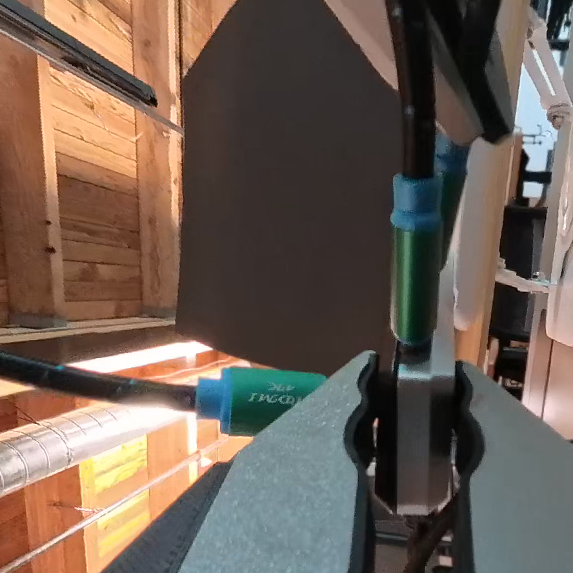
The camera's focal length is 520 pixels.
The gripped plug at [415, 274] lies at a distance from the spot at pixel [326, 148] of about 30.3 cm.
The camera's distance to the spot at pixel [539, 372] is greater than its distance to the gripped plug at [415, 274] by 38.6 cm.
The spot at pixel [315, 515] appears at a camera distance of 7.8 cm.
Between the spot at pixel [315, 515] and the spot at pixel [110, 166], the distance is 454.1 cm.
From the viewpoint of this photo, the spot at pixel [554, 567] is 6.0 cm away.
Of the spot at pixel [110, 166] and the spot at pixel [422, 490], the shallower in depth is the spot at pixel [422, 490].
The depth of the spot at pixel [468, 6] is 11.6 cm.
